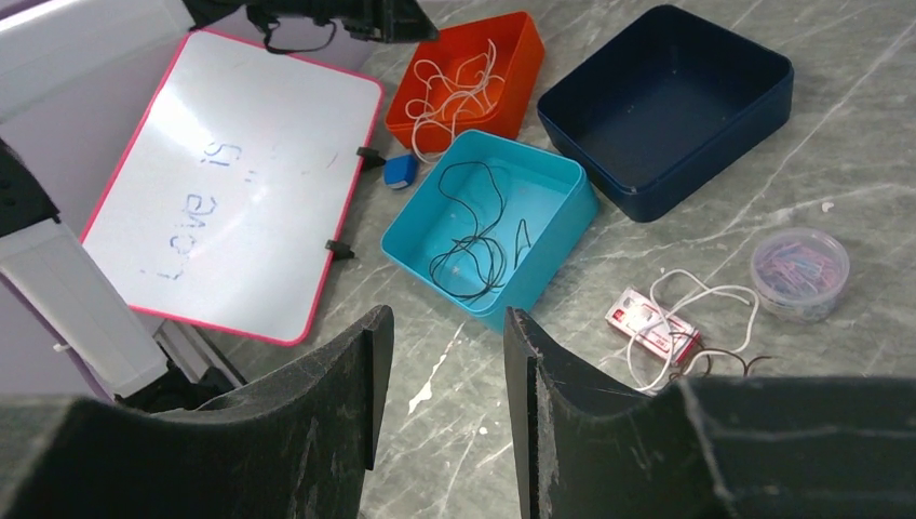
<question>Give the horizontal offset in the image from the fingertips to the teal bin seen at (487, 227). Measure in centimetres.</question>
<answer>The left-right offset of the teal bin seen at (487, 227) with respect to the end effector is 2.9 centimetres right.</answer>
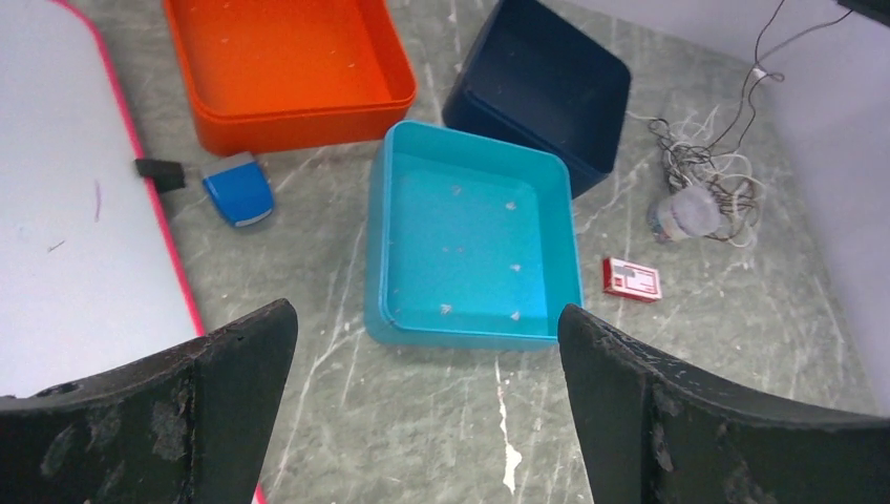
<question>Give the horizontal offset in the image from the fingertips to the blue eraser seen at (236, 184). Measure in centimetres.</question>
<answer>The left-right offset of the blue eraser seen at (236, 184) with respect to the end effector is 15.7 centimetres left.</answer>
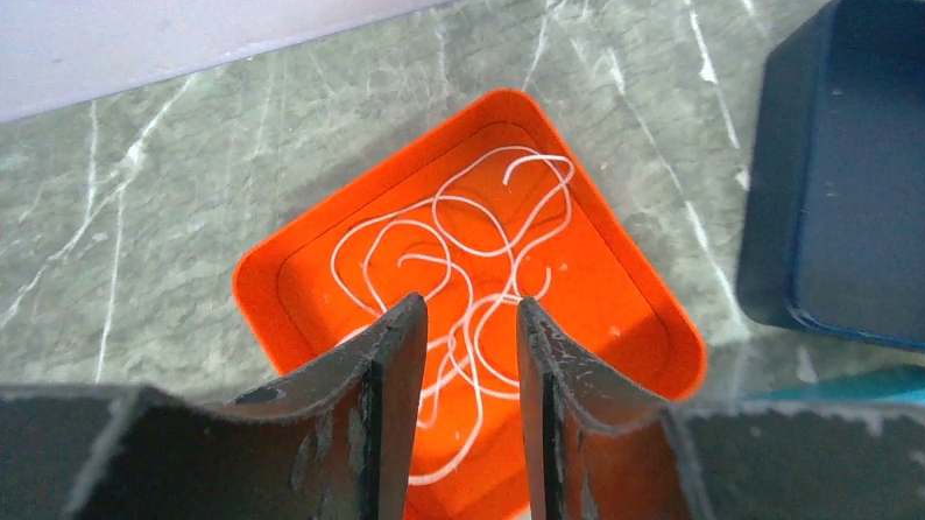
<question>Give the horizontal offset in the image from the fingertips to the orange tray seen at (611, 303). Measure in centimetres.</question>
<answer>The left-right offset of the orange tray seen at (611, 303) with respect to the end effector is 7.8 centimetres right.</answer>
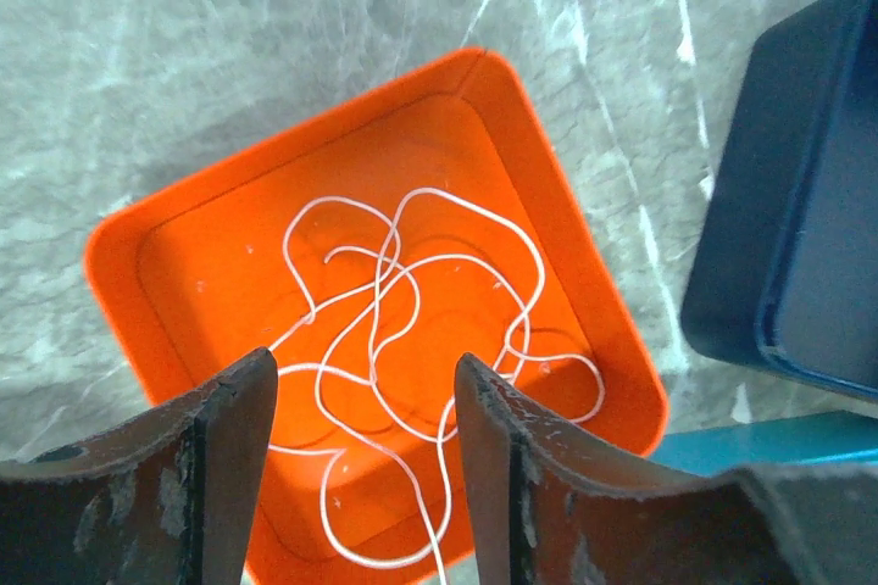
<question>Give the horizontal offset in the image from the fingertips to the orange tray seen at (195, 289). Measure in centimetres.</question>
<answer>The left-right offset of the orange tray seen at (195, 289) with respect to the end effector is 8.6 centimetres left.</answer>
